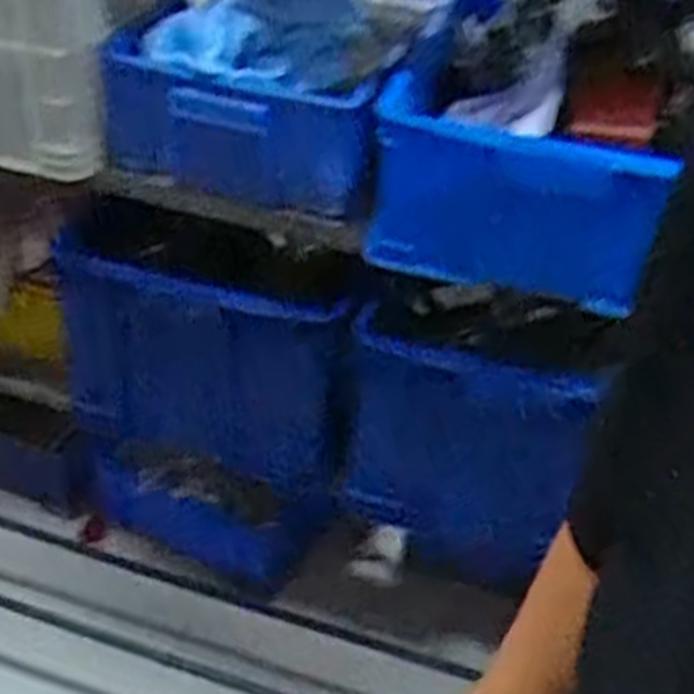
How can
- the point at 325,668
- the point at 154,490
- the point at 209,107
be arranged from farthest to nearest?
the point at 154,490, the point at 325,668, the point at 209,107

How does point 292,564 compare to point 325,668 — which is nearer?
point 325,668

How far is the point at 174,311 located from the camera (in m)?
1.286

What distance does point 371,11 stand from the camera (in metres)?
1.284

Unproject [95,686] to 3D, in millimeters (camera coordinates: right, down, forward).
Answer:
(-322, 436, 1351)

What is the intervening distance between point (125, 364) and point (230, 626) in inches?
14.62

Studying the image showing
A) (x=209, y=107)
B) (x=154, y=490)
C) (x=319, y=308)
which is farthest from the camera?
(x=154, y=490)

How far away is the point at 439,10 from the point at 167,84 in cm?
34.9

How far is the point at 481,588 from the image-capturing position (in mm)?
1646

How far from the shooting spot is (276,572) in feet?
5.234

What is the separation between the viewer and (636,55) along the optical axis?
4.032ft

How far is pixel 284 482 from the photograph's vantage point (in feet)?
5.007

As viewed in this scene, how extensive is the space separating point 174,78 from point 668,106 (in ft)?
1.698

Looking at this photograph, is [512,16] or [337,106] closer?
[337,106]

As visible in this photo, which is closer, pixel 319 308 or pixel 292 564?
pixel 319 308

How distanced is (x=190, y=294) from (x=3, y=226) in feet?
1.000

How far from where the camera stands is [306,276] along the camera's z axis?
4.122ft

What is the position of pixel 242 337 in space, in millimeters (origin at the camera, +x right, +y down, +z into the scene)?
(-124, -11, 1289)

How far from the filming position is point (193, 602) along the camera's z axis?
1.405 meters

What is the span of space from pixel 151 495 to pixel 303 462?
24.4 centimetres

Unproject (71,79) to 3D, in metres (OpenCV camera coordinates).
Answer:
(-0.287, -0.277, 1.141)

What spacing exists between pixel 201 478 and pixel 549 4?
0.751m

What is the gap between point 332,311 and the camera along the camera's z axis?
1.280 metres
